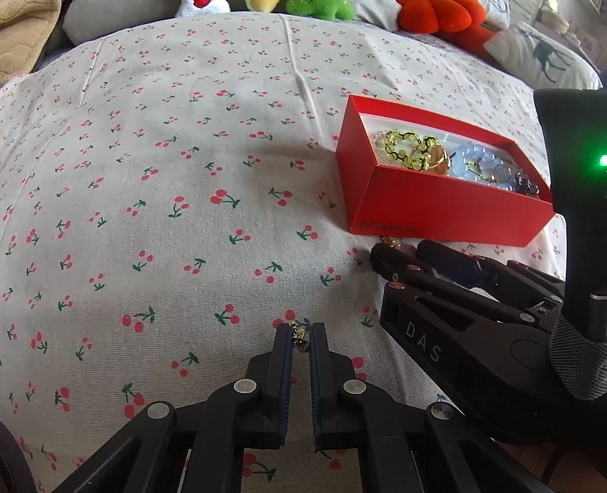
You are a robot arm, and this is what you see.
At what distance from the camera does the point at (328, 457) appear (mm)? Format: JSON
Answer:
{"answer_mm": 104}
Can you measure the point at (419, 326) to the point at (370, 372) (mm)? Format: JSON
Answer:
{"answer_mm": 57}
Distance of the point at (348, 274) from the lens (mm)? Format: JSON
Answer:
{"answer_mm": 161}
How far does the point at (419, 326) lie from the point of view of this shot (mm)? Format: JSON
Answer:
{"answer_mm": 87}
Depth comparison between the point at (213, 113) and the point at (447, 409): which is farther? Format: JSON
Answer:
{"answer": "point at (213, 113)"}
Along the viewing direction, how far away is the point at (370, 372) (mm)? Format: JSON
Answer:
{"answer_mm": 131}
How far away from the viewer does the point at (214, 30) sit (mm)? Format: JSON
Answer:
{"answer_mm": 302}
